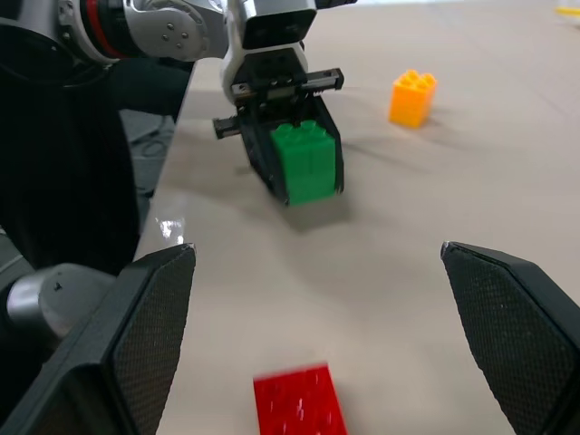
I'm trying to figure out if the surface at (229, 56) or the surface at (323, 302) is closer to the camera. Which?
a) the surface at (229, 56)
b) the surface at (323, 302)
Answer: b) the surface at (323, 302)
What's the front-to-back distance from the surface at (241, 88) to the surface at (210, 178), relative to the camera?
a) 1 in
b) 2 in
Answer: b) 2 in
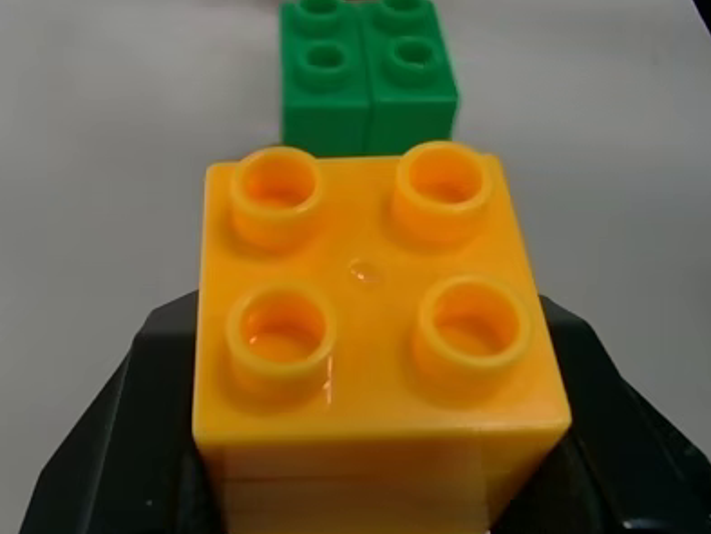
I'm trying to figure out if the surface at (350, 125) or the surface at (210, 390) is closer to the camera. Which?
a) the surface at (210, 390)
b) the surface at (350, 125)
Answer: a) the surface at (210, 390)
